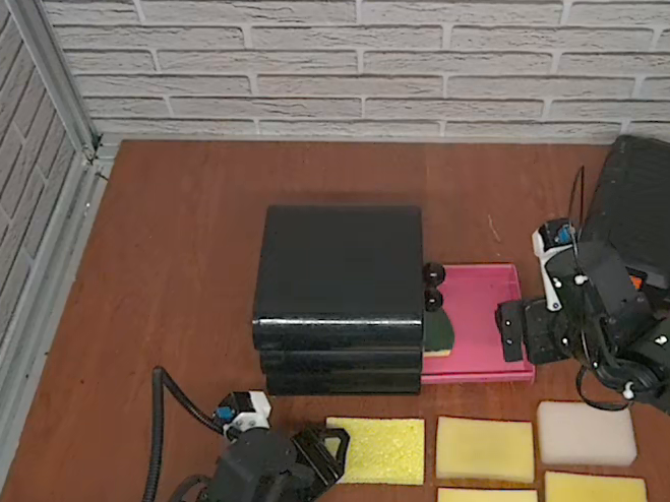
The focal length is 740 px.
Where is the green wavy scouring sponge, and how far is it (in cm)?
(438, 340), 96.6 cm
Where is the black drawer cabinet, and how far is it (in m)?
(340, 291), 0.835 m
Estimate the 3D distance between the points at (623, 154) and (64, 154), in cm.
90.2
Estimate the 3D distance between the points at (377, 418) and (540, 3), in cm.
63.4
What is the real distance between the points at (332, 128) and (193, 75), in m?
0.241
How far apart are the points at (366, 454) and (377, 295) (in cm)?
20.7
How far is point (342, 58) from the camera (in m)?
1.167
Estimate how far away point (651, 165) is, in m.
1.119
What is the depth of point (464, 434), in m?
0.899
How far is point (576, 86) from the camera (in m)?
1.194
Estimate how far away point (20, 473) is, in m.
0.898
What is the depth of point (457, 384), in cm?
95.3
